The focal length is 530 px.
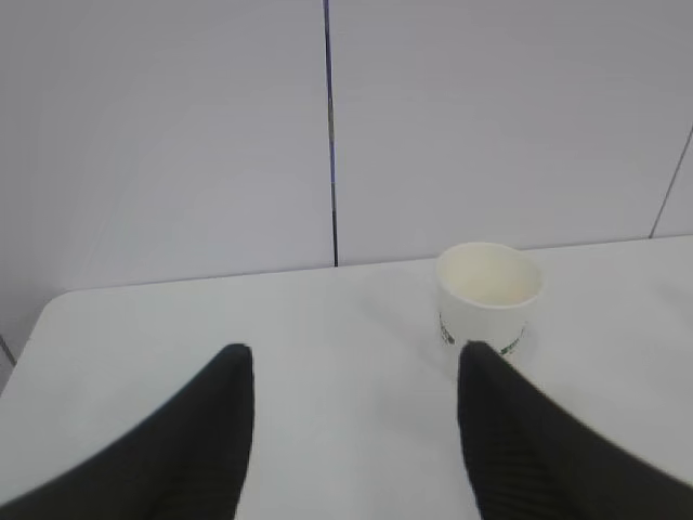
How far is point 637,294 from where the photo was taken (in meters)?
0.59

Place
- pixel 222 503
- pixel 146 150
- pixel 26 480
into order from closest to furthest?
pixel 222 503
pixel 26 480
pixel 146 150

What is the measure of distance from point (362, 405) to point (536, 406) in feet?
1.23

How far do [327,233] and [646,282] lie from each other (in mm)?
367

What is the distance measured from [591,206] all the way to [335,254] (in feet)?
1.02

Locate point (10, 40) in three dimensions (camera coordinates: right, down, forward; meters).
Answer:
(-0.288, -0.172, 0.452)

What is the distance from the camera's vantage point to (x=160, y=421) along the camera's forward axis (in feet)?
0.28

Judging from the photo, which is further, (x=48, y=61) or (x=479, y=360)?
(x=48, y=61)

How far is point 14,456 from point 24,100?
30.2 centimetres

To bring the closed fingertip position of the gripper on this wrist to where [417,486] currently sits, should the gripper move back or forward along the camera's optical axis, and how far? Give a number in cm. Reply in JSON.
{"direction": "forward", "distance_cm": 26.5}

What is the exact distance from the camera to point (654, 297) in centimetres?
58.6

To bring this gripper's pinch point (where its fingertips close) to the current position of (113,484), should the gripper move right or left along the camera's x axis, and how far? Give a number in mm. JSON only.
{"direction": "left", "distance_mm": 32}

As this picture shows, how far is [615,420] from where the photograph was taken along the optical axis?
0.45 metres

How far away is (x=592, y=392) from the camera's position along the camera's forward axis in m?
0.47

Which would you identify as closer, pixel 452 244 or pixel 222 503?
pixel 222 503

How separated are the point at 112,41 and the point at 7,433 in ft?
1.09

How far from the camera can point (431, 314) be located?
54.7 centimetres

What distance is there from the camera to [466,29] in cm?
51.0

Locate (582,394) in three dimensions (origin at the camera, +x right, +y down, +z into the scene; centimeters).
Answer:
(20.1, 13.1, 46.6)

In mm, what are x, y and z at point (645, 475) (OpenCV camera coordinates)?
(39, 30, 70)

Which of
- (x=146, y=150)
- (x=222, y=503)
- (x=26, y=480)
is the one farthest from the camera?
(x=146, y=150)

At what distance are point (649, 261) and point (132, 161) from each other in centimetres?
59.5

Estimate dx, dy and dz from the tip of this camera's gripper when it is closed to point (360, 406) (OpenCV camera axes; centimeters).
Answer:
(0.6, 10.4, 32.8)

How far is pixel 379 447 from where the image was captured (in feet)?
1.36

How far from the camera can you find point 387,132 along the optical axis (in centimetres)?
55.9

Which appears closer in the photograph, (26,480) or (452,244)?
(26,480)

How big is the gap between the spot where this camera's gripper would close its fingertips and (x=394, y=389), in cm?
35.7
